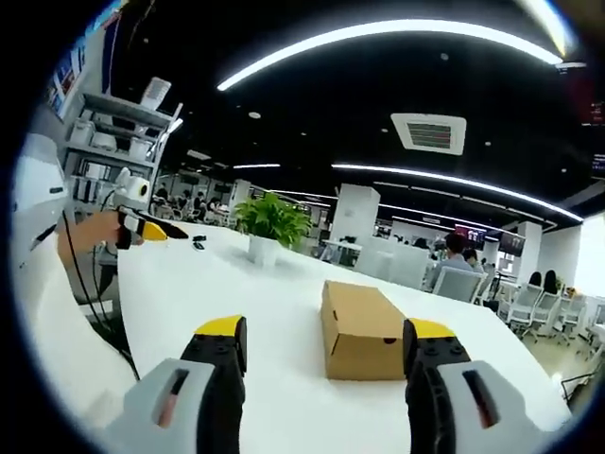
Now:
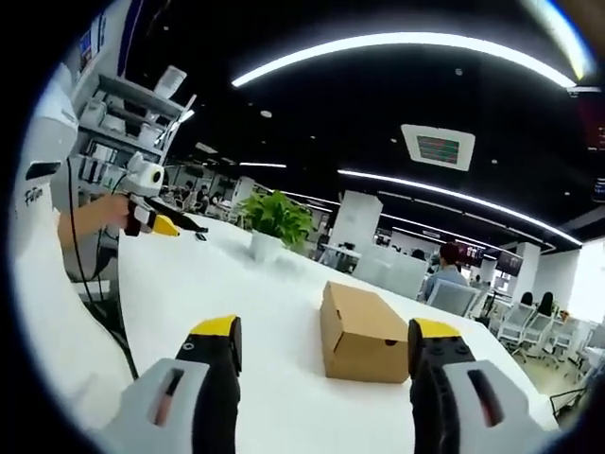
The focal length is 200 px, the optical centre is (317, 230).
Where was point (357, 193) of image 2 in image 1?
[354, 186]
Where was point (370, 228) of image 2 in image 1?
[369, 220]
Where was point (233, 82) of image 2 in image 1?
[219, 87]
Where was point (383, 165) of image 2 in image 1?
[376, 155]
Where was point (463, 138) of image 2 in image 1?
[454, 122]
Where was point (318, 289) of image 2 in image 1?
[317, 289]
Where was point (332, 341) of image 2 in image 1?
[330, 343]
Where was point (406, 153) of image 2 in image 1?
[398, 142]
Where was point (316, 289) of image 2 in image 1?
[316, 289]
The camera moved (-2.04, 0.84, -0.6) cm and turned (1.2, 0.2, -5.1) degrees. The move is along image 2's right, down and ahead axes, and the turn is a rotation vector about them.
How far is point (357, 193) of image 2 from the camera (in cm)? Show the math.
Match in image 1: (354, 186)
Lens distortion: small
With the camera's turn undone = (354, 186) rotated by (-1.2, -0.2, 5.1) degrees = (357, 194)
Shift in y = 194 − 193 = 1 px, too small to triangulate
Depth ≈ 527.9 cm
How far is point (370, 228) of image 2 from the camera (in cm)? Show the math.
Match in image 1: (369, 220)
Lens distortion: small
With the camera's turn undone = (369, 220) rotated by (-1.2, -0.2, 5.1) degrees = (369, 229)
Shift in x = 369 − 370 = -1 px, too small to triangulate
Depth ≈ 520.5 cm
